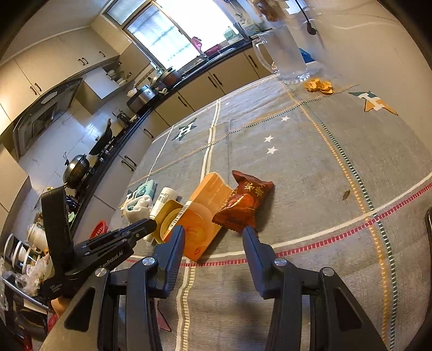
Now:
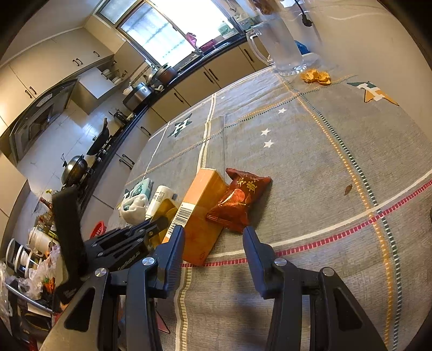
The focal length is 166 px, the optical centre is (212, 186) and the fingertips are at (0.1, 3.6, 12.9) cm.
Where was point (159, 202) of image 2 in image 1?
[164, 203]
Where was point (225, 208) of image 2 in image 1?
[233, 211]
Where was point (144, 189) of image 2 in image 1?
[148, 190]
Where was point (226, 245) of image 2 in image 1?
[229, 246]
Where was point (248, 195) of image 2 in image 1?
[256, 200]
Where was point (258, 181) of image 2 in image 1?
[264, 187]
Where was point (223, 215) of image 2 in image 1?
[231, 218]
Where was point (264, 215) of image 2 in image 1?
[267, 217]
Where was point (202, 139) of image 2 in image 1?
[207, 144]
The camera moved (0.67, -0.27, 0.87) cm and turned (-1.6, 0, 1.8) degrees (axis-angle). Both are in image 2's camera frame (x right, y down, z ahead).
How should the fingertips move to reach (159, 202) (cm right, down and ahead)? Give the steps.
In image 1: (164, 203)
Lens distortion: small
Corrected for the turn = (164, 203) rotated by (1.6, 0, -1.8) degrees = (165, 200)
Shift in x = 165 − 159 = 6 px, too small to triangulate
Estimated depth ≈ 26.0 cm
Right of the camera ≈ -8.6 cm
Down from the camera ≈ 2.6 cm
Offset = (right, down, depth) − fingertips = (-8.6, 2.6, 26.0) − (0.1, 3.6, 12.9) = (-8.7, -1.0, 13.1) cm
Is that point where the fingertips would close? no
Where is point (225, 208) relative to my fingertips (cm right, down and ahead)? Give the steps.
In image 1: (233, 211)
Lens distortion: small
Corrected for the turn = (233, 211) rotated by (1.6, 0, -1.8) degrees = (234, 206)
Shift in x = 234 − 225 = 9 px, too small to triangulate
Estimated depth ≈ 15.8 cm
Right of the camera = (x − centre x) × depth ÷ focal length = (225 − 212) × 15.8 ÷ 166 = 1.2 cm
Down from the camera = (y − centre y) × depth ÷ focal length = (208 − 186) × 15.8 ÷ 166 = 2.1 cm
Offset = (right, down, depth) − fingertips = (1.2, 2.1, 15.8) − (0.1, 3.6, 12.9) = (1.1, -1.5, 2.9) cm
Is that point where the fingertips would close? no
